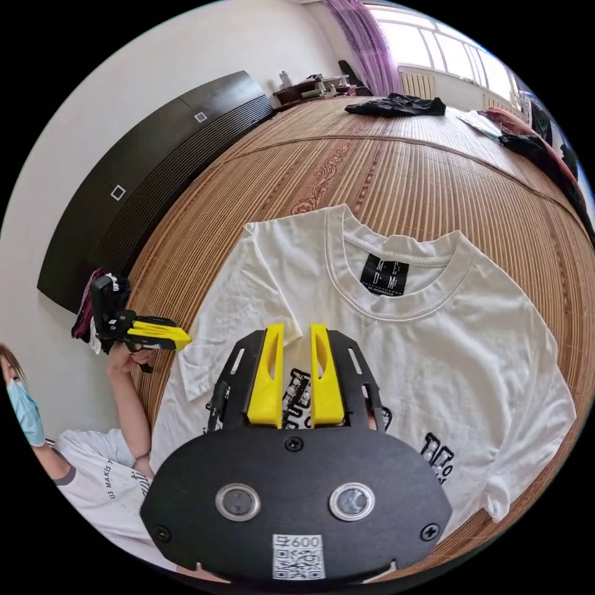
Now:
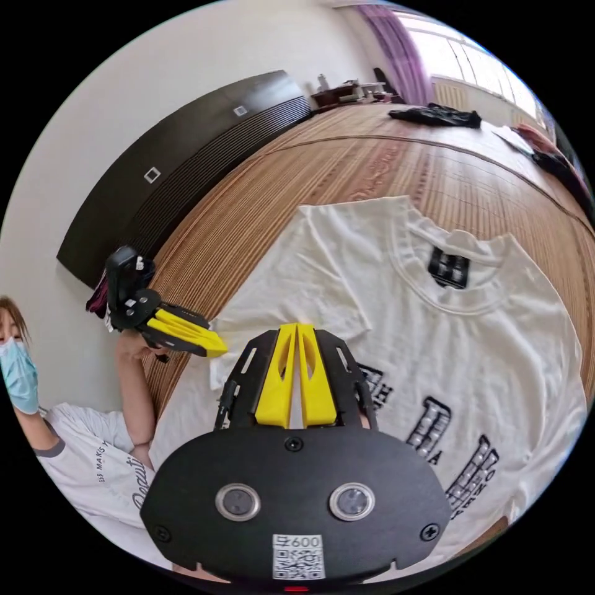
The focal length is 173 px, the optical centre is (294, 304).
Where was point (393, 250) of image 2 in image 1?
[329, 262]
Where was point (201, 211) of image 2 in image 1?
[166, 226]
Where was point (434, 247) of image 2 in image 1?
[370, 255]
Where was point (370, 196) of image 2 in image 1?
[314, 205]
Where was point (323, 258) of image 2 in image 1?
[265, 274]
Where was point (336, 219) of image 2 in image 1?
[279, 234]
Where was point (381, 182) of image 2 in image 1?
[325, 189]
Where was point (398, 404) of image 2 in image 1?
hidden
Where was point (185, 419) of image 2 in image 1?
[173, 427]
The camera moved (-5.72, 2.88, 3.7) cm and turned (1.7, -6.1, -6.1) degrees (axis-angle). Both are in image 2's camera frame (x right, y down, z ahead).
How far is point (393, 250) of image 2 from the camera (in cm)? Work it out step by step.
In image 1: (329, 262)
Lens distortion: too large to triangulate
Estimated depth ~ 22.7 cm
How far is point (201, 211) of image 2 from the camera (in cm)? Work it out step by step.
In image 1: (166, 226)
Lens distortion: too large to triangulate
Estimated depth ~ 72.0 cm
